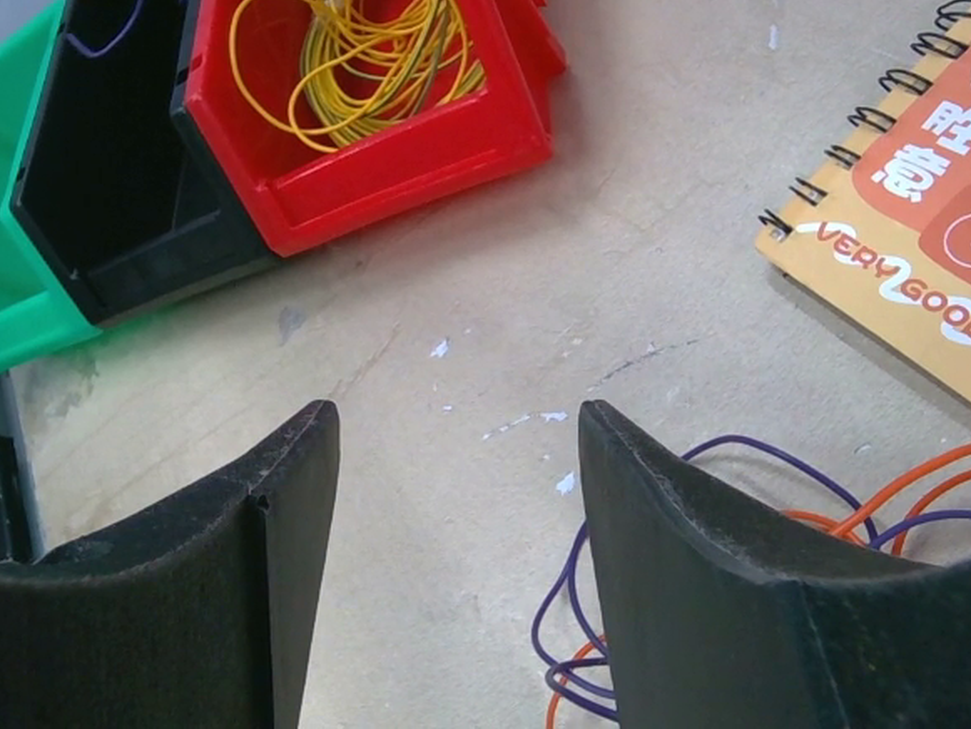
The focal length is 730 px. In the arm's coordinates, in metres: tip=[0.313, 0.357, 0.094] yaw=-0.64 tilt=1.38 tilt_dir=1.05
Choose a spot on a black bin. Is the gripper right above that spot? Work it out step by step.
Black bin: pixel (129, 211)
Spot straight below the gripper: (613, 495)
Gap right in the picture ≈ -0.227 m
Gap up in the picture ≈ 0.168 m
Picture right, in the arm's axes = (cos(yaw), sin(yaw)) = (cos(-0.64), sin(-0.64)) = (0.802, -0.597)
Picture up, in the arm's axes = (-sin(yaw), cos(yaw)) = (0.597, 0.802)
Move = gap right * picture right + gap up * picture up = -0.227 * (0.802, -0.597) + 0.168 * (0.597, 0.802) = (-0.082, 0.270) m
Goal = tip + move = (0.313, 0.357) + (-0.082, 0.270) = (0.231, 0.627) m
Distance to move = sqrt((-0.082)^2 + 0.270^2) = 0.282 m
Lined up (within 0.02 m)? 0.282 >= 0.02, so no
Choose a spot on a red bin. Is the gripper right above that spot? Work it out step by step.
Red bin: pixel (316, 194)
Spot straight below the gripper: (613, 495)
Gap right in the picture ≈ -0.087 m
Gap up in the picture ≈ 0.115 m
Picture right, in the arm's axes = (cos(yaw), sin(yaw)) = (cos(-0.64), sin(-0.64)) = (0.802, -0.597)
Picture up, in the arm's axes = (-sin(yaw), cos(yaw)) = (0.597, 0.802)
Move = gap right * picture right + gap up * picture up = -0.087 * (0.802, -0.597) + 0.115 * (0.597, 0.802) = (-0.001, 0.144) m
Goal = tip + move = (0.313, 0.357) + (-0.001, 0.144) = (0.312, 0.501) m
Distance to move = sqrt((-0.001)^2 + 0.144^2) = 0.144 m
Lined up (within 0.02 m)? 0.144 >= 0.02, so no
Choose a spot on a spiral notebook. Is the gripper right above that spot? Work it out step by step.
Spiral notebook: pixel (970, 223)
Spot straight below the gripper: (613, 495)
Gap right in the picture ≈ 0.103 m
Gap up in the picture ≈ 0.049 m
Picture right, in the arm's axes = (cos(yaw), sin(yaw)) = (cos(-0.64), sin(-0.64)) = (0.802, -0.597)
Picture up, in the arm's axes = (-sin(yaw), cos(yaw)) = (0.597, 0.802)
Move = gap right * picture right + gap up * picture up = 0.103 * (0.802, -0.597) + 0.049 * (0.597, 0.802) = (0.112, -0.022) m
Goal = tip + move = (0.313, 0.357) + (0.112, -0.022) = (0.425, 0.335) m
Distance to move = sqrt(0.112^2 + (-0.022)^2) = 0.114 m
Lined up (within 0.02 m)? 0.114 >= 0.02, so no
